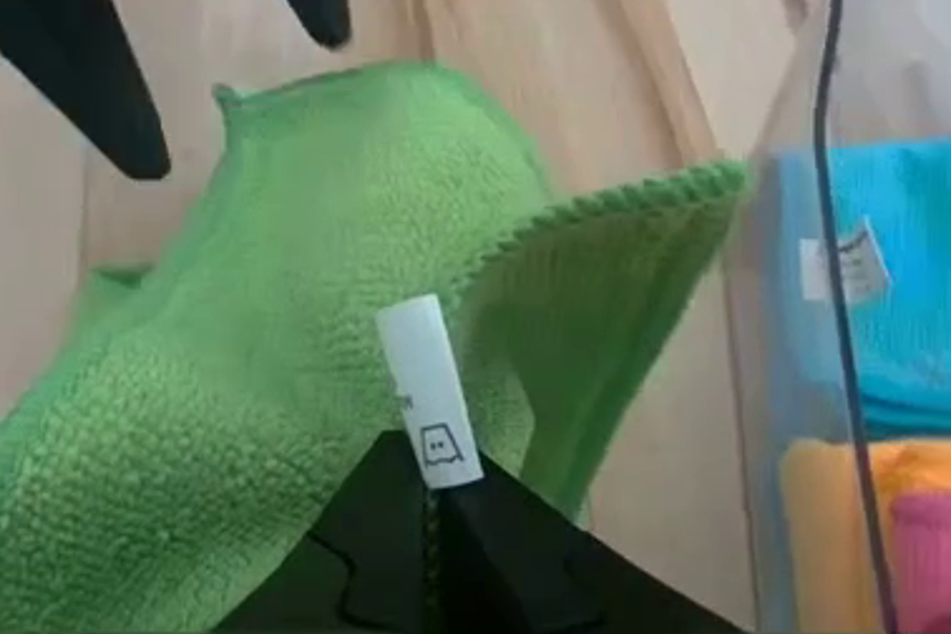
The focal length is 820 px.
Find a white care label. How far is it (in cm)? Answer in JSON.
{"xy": [416, 335], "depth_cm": 9.5}
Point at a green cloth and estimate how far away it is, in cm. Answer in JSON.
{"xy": [152, 479], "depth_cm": 11.1}
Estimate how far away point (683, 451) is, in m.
0.249
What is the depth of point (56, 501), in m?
0.107
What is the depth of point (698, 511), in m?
0.242
